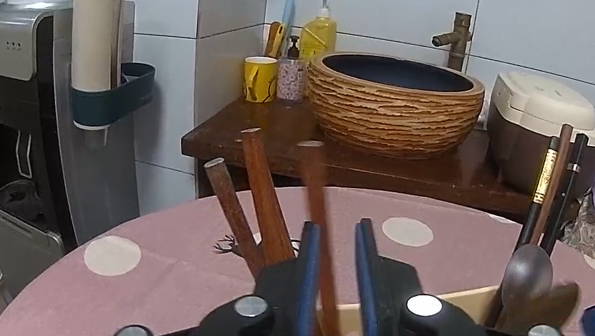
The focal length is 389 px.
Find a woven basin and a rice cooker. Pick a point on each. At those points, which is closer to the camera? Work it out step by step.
Woven basin: at (394, 106), depth ≈ 66.7 cm
Rice cooker: at (540, 113), depth ≈ 59.1 cm
Compare the depths: 59.1 < 66.7
Closer: rice cooker
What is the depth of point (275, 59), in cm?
98.9
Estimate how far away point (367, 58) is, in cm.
96.1
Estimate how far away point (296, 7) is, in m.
1.058
